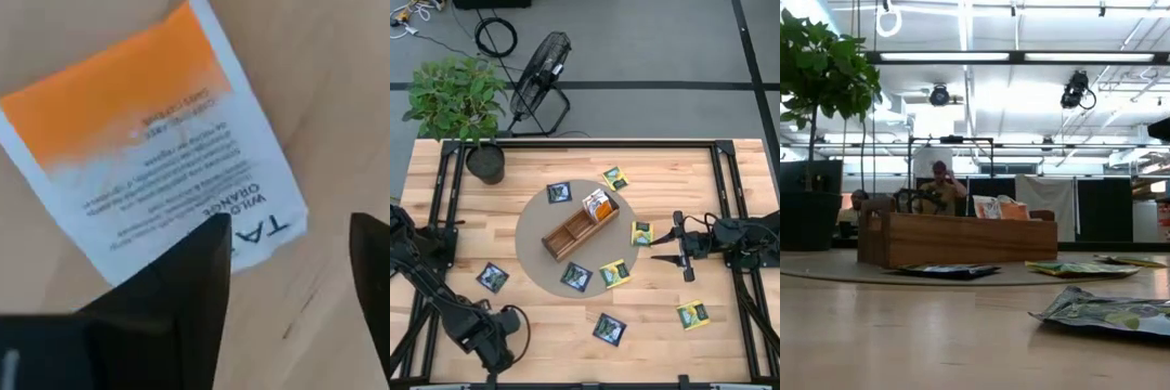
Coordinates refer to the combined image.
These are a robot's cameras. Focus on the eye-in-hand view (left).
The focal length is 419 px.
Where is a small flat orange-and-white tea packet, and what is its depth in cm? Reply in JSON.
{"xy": [144, 139], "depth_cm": 11.8}
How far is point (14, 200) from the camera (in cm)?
12.0
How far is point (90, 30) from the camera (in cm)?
10.7
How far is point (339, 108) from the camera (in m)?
0.125
